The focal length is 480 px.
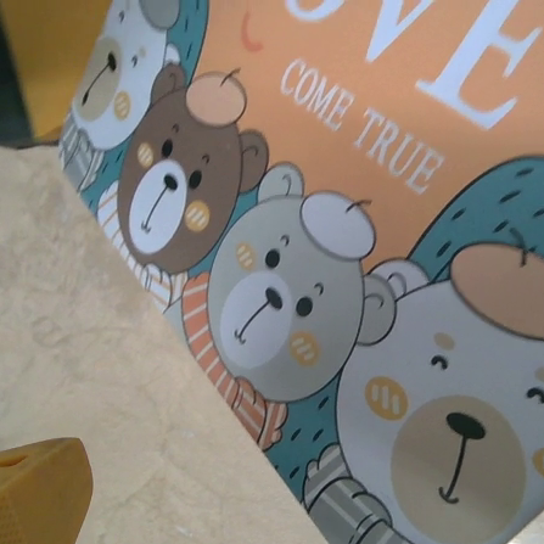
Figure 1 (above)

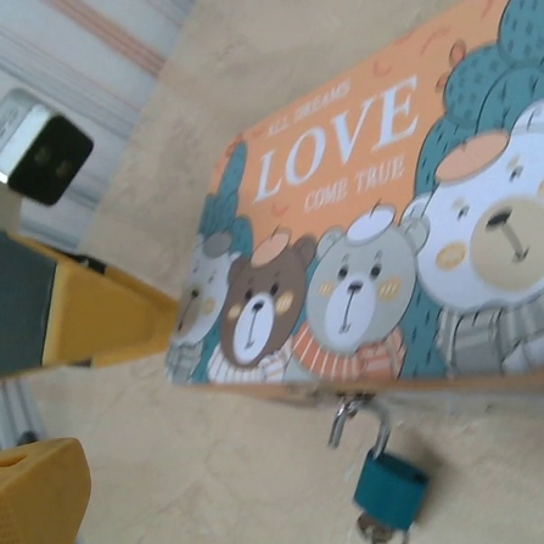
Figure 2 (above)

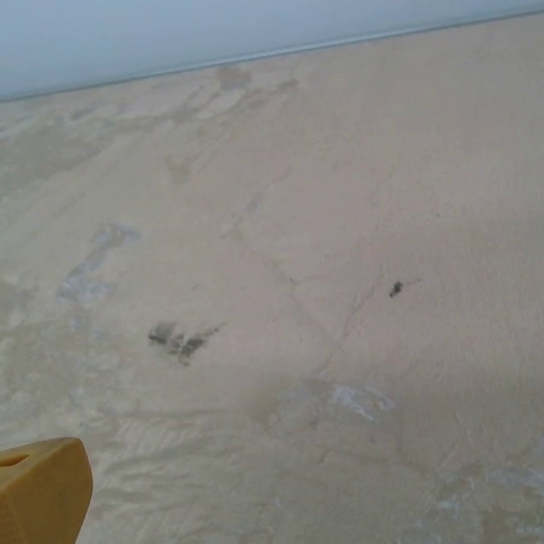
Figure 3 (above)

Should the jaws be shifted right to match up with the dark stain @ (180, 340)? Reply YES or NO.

NO

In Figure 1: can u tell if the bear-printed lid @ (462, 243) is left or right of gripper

right

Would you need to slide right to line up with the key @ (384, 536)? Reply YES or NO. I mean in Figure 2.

YES

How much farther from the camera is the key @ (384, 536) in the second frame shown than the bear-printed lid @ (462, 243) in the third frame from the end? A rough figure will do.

113 millimeters

